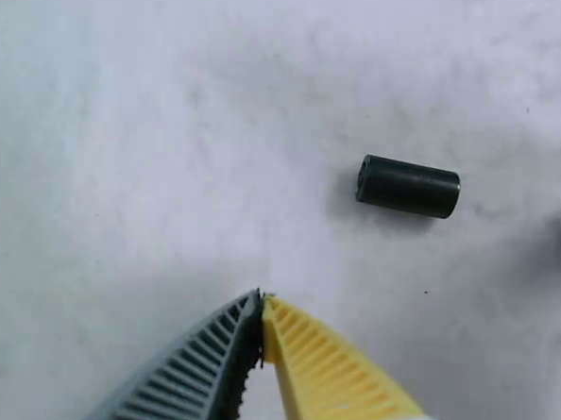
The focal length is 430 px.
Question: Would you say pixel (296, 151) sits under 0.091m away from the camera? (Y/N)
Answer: N

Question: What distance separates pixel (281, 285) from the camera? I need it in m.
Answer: Roughly 0.150m from the viewpoint.

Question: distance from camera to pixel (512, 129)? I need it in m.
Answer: Somewhere near 0.172m.

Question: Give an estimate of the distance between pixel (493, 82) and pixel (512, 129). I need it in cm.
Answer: Best guess: 2.2cm.

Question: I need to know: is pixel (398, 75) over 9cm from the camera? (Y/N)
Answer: Y

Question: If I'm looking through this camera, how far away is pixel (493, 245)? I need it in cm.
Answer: 15.7cm or so.

